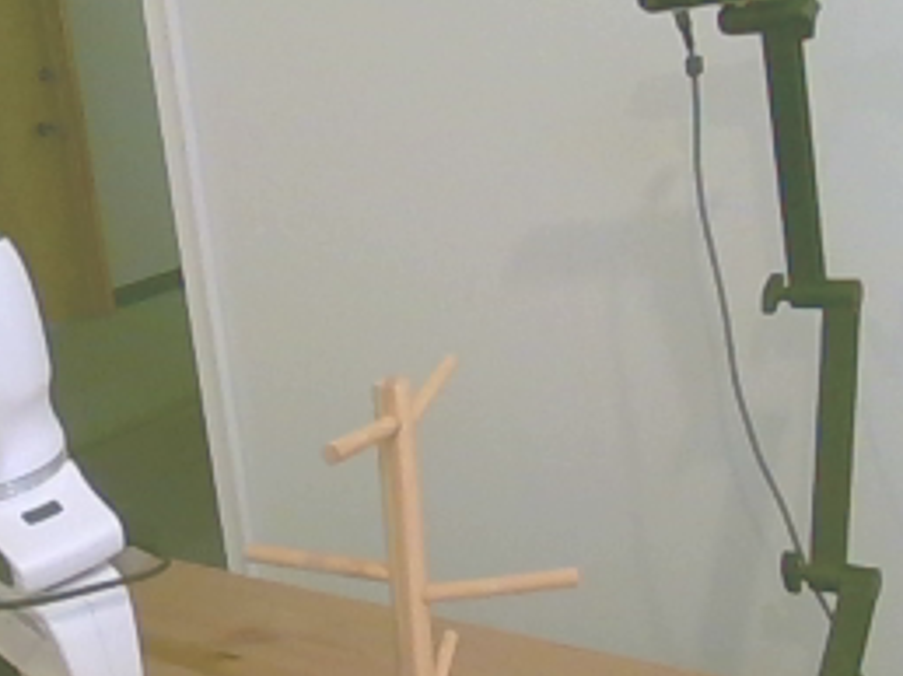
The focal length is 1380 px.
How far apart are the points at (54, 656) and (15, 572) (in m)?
0.062
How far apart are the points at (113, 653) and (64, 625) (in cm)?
3.3
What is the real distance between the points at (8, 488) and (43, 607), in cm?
6.6
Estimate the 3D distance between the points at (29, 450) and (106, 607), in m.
0.092
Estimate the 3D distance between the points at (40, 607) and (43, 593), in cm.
0.7
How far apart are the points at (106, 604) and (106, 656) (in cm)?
2.7
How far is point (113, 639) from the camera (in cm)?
71.9
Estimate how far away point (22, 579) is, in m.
0.695
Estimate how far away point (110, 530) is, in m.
0.720
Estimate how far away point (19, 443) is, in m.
0.724
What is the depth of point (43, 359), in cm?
73.1
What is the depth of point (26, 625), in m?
0.751
